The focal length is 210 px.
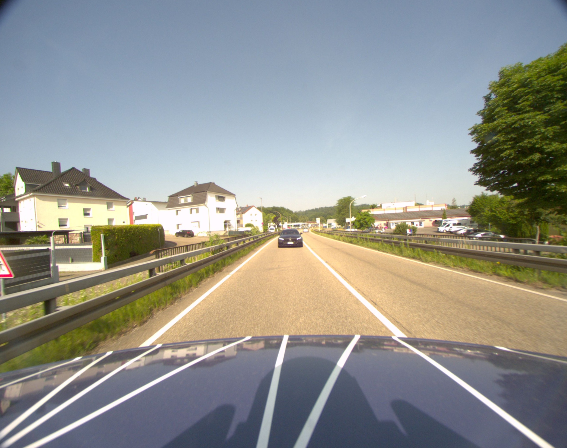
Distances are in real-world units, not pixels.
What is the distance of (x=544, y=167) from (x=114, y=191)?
49491 mm

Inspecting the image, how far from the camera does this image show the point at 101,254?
17411 millimetres

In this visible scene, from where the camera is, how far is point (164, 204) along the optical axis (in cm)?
6000

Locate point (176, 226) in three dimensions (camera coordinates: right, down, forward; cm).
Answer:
(-2510, 59, 5015)

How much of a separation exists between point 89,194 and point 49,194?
14.2 feet

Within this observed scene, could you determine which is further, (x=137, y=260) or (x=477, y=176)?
(x=137, y=260)

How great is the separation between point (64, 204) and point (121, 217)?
713 centimetres

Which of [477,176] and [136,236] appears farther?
[136,236]

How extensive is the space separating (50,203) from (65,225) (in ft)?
21.9

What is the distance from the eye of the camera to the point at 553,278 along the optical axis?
14.8ft

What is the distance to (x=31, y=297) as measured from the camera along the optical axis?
11474mm

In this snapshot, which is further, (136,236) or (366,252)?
(136,236)

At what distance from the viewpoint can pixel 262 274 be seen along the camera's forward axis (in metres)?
7.56

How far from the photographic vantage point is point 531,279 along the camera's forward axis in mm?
4968

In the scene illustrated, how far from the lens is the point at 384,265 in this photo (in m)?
9.56

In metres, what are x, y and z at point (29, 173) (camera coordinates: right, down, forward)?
(-39.06, -7.78, 33.26)

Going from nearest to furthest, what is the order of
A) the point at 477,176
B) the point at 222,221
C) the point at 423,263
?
the point at 423,263
the point at 477,176
the point at 222,221

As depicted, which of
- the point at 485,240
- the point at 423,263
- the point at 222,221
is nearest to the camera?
the point at 423,263

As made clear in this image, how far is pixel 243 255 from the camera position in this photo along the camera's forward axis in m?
11.9

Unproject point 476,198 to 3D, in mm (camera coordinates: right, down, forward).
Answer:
(40340, -5318, 43557)

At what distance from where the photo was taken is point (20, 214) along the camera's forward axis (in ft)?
103

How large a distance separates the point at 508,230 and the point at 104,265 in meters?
49.3

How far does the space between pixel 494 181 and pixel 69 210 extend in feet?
156
